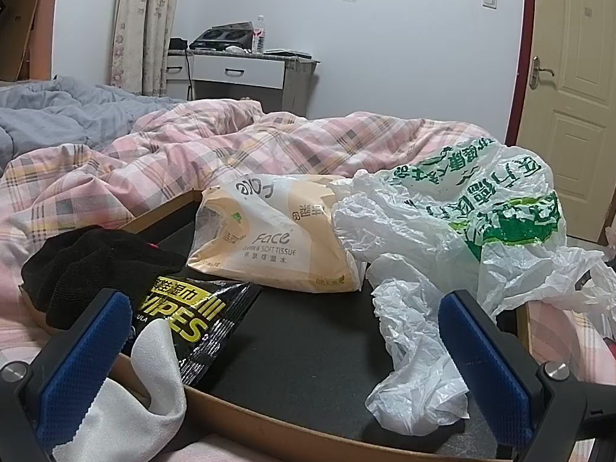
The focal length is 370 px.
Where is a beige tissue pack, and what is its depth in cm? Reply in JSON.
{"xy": [277, 242], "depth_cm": 26.6}
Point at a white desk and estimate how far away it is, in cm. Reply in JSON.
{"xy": [241, 75], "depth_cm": 197.9}
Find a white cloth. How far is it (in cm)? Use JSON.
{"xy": [128, 415], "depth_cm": 12.4}
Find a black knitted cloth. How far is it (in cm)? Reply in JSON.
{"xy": [92, 266], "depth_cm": 19.7}
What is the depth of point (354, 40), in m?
2.094
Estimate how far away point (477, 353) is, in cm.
8.0
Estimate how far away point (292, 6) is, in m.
2.158
